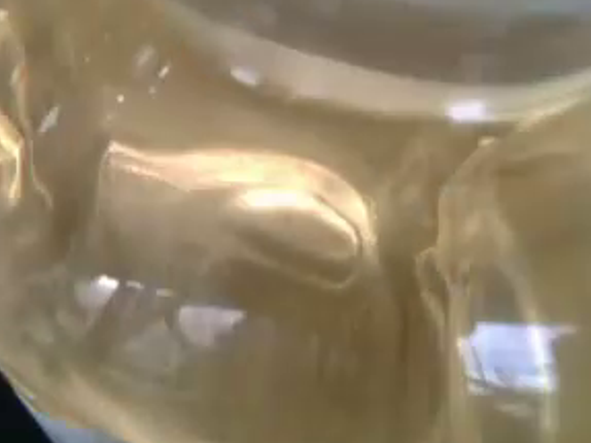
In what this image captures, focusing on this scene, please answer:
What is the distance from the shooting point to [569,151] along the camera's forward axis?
20.9cm

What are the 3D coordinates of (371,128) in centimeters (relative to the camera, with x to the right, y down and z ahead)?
(2.1, -2.7, 19.8)

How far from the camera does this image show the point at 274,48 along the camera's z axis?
0.679 feet

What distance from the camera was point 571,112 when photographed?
0.712 ft

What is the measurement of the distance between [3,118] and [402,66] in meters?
0.12

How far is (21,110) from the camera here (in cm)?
17.6

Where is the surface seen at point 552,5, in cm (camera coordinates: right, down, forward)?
(8.1, -6.9, 22.8)

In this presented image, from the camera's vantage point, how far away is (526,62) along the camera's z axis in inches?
8.67

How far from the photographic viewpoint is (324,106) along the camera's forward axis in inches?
7.85

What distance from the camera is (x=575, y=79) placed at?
222 mm

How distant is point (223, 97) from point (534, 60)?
99 millimetres

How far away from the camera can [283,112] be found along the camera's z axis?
0.20 m

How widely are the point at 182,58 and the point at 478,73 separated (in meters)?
0.09

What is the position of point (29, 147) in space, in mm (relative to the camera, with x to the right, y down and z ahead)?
(-71, -20, 173)

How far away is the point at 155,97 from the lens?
0.19 m

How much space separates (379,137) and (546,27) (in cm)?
7.2

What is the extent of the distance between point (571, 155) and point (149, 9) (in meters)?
0.13

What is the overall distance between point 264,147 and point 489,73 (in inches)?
3.10
